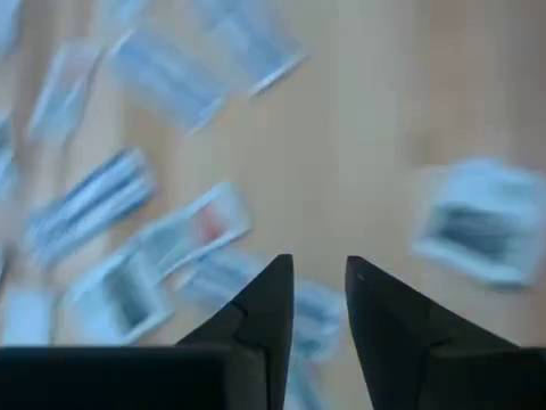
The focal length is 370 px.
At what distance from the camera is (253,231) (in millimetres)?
201

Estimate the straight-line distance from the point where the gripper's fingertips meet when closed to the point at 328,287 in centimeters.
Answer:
8.1

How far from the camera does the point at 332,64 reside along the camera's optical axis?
0.680ft

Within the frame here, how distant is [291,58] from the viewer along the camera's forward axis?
214mm

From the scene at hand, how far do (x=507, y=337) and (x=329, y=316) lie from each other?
0.081 m

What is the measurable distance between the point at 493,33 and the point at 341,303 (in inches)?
6.31

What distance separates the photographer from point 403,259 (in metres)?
0.179

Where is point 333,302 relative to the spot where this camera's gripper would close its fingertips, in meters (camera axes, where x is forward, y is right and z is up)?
(0.075, 0.016, -0.030)

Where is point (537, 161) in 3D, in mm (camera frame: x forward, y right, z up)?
(172, 127, 21)

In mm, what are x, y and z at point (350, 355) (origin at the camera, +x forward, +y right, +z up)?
(177, 38, -73)

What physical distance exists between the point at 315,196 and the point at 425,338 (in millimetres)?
139

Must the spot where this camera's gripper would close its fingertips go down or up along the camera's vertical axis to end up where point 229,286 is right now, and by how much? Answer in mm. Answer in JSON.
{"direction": "down", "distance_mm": 24}

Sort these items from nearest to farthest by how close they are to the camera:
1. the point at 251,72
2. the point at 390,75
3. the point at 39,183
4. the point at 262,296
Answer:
the point at 262,296 < the point at 390,75 < the point at 251,72 < the point at 39,183

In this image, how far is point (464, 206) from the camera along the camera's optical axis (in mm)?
176

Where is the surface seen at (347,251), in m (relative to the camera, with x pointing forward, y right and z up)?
(0.187, 0.038, -0.023)

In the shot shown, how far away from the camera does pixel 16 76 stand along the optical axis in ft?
0.863

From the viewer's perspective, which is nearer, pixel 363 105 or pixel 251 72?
pixel 363 105

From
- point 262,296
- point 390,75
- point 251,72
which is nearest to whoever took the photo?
point 262,296

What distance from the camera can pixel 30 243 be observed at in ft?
0.765

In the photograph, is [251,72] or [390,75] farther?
[251,72]

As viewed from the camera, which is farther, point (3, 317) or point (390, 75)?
point (3, 317)

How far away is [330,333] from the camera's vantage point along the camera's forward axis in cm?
18.2

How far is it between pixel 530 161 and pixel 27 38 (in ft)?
1.076

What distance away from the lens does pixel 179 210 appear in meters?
0.214

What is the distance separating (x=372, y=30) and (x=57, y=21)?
0.218 m

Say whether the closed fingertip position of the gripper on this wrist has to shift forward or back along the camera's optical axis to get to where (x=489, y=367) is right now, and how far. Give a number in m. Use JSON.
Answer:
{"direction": "back", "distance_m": 0.066}

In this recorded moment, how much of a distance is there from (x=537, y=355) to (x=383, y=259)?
0.149 meters
